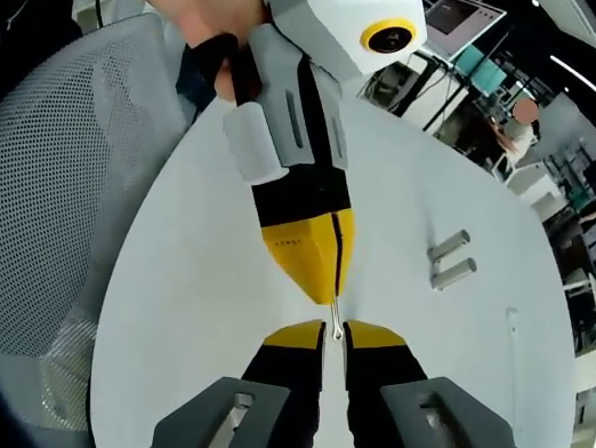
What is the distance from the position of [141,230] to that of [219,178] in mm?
106

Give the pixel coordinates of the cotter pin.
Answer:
[338, 322]

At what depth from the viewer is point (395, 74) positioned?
2050mm

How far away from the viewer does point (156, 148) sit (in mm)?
246

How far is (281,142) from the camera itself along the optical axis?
0.279 feet

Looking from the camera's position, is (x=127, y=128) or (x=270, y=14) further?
(x=127, y=128)

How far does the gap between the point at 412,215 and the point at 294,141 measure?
0.302 meters

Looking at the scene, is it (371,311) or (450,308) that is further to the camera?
(450,308)

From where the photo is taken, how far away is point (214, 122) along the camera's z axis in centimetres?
30.2

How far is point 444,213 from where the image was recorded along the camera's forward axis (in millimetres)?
367

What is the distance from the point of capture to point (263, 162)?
8.3cm

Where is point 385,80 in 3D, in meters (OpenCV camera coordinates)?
(0.911, -1.548, 2.148)

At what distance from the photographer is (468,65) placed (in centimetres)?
111.9

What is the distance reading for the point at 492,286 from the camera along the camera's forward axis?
31.7 cm

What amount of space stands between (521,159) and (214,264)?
2.658m

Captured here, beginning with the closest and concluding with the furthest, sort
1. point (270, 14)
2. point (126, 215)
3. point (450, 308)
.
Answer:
point (270, 14) < point (126, 215) < point (450, 308)

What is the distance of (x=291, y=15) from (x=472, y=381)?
1.339 ft

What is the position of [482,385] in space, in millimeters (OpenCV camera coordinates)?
(254, 240, 210)
